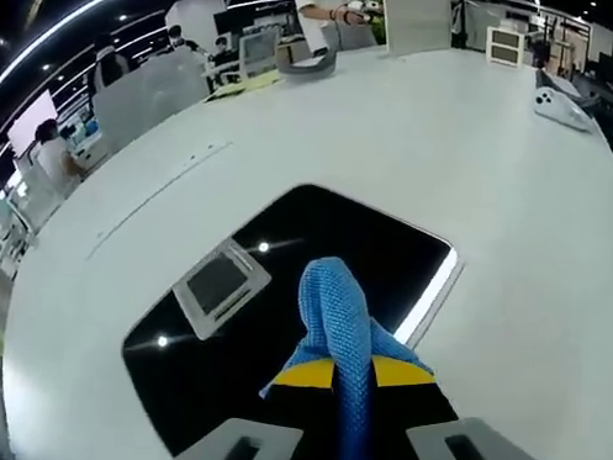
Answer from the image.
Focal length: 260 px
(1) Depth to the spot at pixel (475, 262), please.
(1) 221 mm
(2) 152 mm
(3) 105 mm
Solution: 2
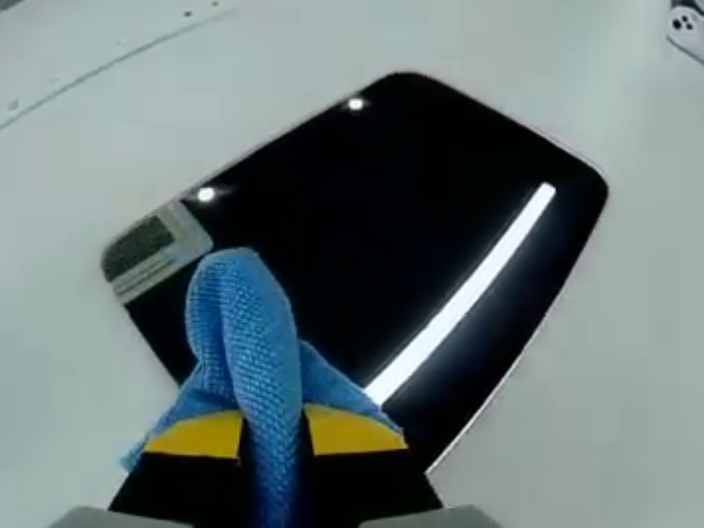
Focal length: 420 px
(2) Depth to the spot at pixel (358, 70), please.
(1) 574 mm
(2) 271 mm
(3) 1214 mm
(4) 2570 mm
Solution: 2
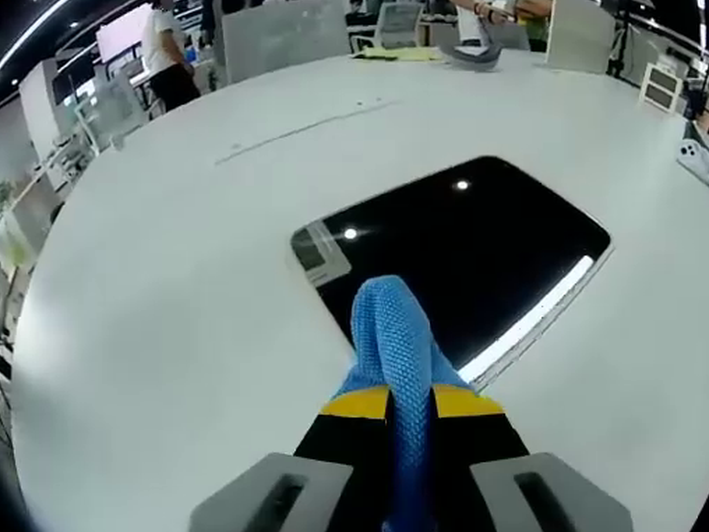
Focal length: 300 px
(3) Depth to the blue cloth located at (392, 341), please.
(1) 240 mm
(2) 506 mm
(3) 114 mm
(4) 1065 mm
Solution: 3
